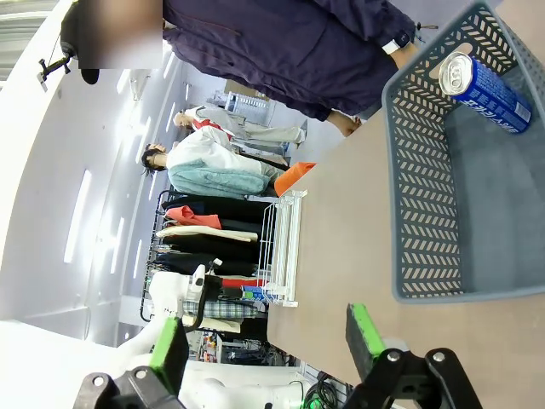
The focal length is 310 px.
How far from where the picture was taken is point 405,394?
8.6 cm

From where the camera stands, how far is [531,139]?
27.1 cm

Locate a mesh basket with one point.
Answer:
(426, 196)
